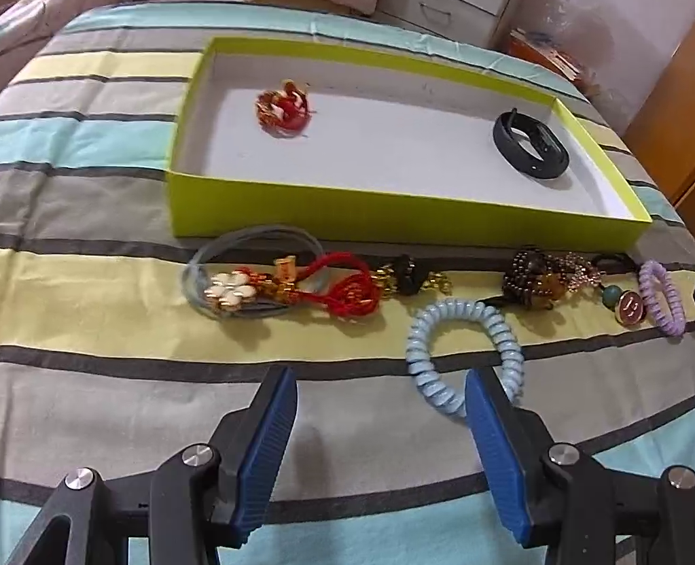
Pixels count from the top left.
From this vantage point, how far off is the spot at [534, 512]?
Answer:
The camera is 6.0 cm from the spot at [534, 512].
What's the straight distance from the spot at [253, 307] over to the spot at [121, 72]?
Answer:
22.0 cm
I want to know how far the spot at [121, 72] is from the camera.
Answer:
24.2 cm from the camera.
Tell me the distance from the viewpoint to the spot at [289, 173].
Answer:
Close to 20.9 cm.
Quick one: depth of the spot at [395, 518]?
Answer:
Roughly 12.4 cm from the viewpoint.
